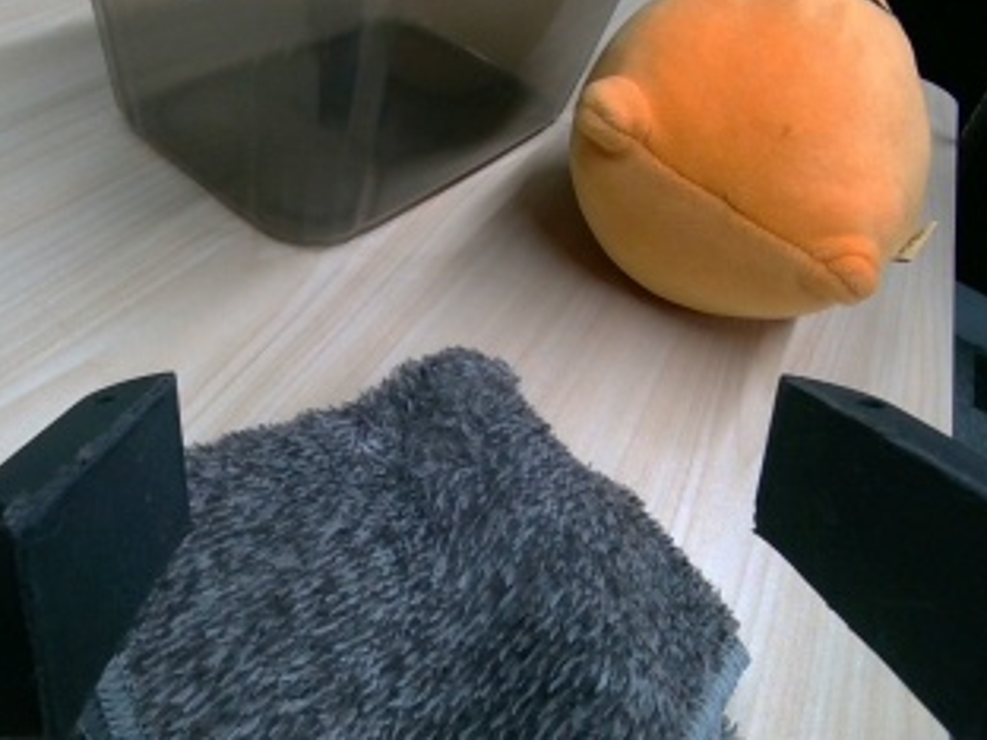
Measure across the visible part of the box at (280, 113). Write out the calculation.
Real size ≈ 19.1 cm
Edges: (124, 113), (558, 113)
Size in pixels = 558 - 124 = 434 px
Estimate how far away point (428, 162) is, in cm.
26.4
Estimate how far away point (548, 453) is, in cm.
15.9
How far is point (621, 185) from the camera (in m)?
0.227
